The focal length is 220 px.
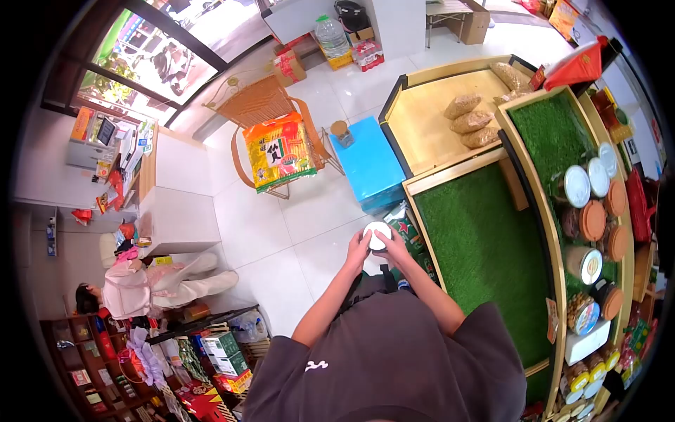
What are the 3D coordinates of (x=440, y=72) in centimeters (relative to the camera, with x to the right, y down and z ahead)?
(51.4, -79.9, 87.5)

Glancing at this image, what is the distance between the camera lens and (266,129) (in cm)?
119.2

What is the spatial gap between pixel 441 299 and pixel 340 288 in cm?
25.3

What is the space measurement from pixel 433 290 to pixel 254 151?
4.041 feet

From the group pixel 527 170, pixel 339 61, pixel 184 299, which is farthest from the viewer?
pixel 339 61

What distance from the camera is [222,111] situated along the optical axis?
38.62 inches

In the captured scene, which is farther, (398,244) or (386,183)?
(386,183)

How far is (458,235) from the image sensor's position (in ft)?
2.773

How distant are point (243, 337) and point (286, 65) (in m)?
2.554

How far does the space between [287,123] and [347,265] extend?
1.005 meters

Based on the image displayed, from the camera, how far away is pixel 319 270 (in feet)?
5.649

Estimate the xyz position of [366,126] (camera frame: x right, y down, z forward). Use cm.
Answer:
(10.4, -44.1, 94.1)

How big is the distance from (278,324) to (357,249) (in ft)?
5.117

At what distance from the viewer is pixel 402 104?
1003mm

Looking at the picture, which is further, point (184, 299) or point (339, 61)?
point (339, 61)

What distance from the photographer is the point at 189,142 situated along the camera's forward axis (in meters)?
2.133

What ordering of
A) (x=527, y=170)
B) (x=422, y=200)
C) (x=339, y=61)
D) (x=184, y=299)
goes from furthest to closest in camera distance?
(x=339, y=61), (x=184, y=299), (x=422, y=200), (x=527, y=170)

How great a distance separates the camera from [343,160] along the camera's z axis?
3.186ft

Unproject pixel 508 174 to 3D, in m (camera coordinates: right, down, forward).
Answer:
(0.722, -0.208, 0.736)

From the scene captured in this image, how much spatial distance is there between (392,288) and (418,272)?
0.100 metres

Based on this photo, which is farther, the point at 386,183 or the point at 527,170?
the point at 386,183

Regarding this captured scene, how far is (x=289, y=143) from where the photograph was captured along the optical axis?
3.858 ft

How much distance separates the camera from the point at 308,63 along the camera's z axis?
181.4 centimetres
